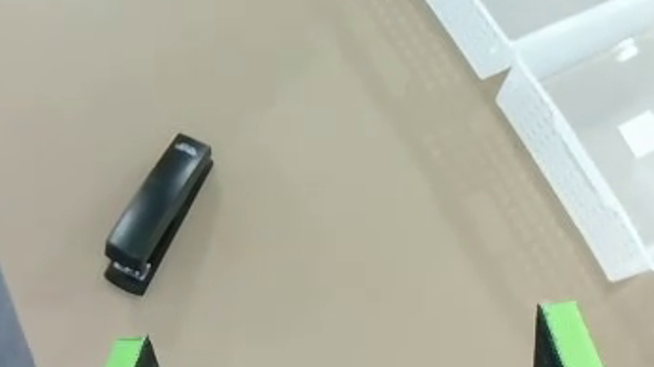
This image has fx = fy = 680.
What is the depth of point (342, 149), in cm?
55.6
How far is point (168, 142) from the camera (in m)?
0.542
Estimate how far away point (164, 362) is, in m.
0.469
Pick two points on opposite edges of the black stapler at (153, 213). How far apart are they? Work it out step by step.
Real size ≈ 12.1 cm
Edges: (115, 285), (193, 139)
Size in pixels = √((193 − 115)² + (285 − 139)²) = 166 px
